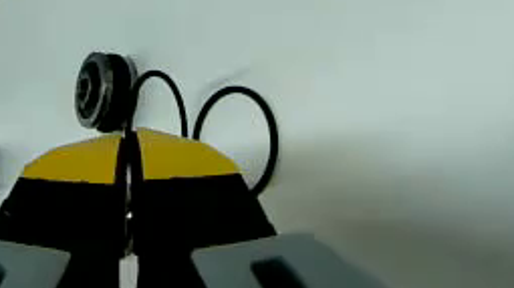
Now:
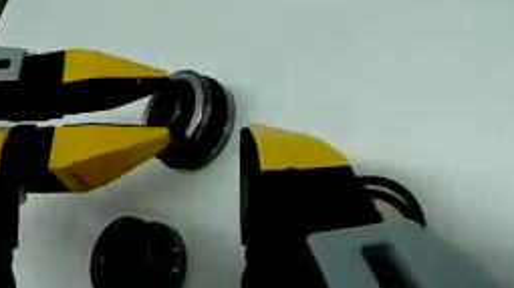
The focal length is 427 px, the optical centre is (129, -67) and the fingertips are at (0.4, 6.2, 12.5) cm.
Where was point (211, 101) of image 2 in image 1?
[112, 70]
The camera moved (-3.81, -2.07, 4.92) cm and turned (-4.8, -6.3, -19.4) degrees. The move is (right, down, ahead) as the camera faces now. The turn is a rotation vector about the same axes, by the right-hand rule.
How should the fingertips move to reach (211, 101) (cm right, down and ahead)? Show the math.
Match in image 1: (112, 70)
Lens distortion: too large to triangulate
Depth by eye ≈ 15.9 cm
Right of the camera ≈ 3.3 cm
Down from the camera ≈ 6.7 cm
Offset = (right, down, depth) - fingertips = (3.3, 6.7, 15.9) - (0.4, 6.2, 12.5) = (2.9, 0.5, 3.4) cm
Is that point where the fingertips would close? no
